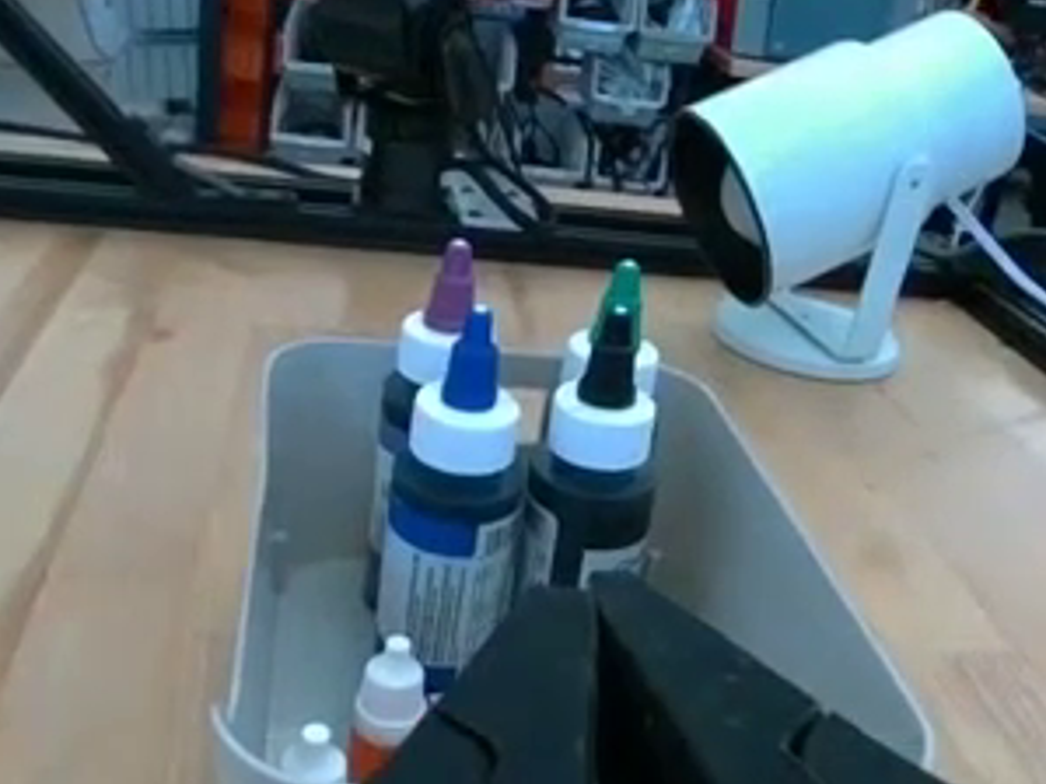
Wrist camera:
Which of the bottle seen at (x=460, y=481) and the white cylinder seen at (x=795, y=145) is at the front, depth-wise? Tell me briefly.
The bottle is nearer the lens.
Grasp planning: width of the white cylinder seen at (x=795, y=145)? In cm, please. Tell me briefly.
The white cylinder seen at (x=795, y=145): about 8.3 centimetres.
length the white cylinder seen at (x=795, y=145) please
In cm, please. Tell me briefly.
It measures roughly 16.9 centimetres.
